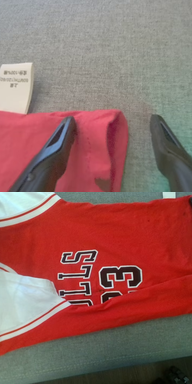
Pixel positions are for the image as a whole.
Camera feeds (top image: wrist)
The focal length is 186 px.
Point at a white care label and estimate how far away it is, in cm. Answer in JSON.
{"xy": [12, 88], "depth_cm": 11.6}
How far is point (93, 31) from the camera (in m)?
0.137
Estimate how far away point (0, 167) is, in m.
0.100
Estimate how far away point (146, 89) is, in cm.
10.9
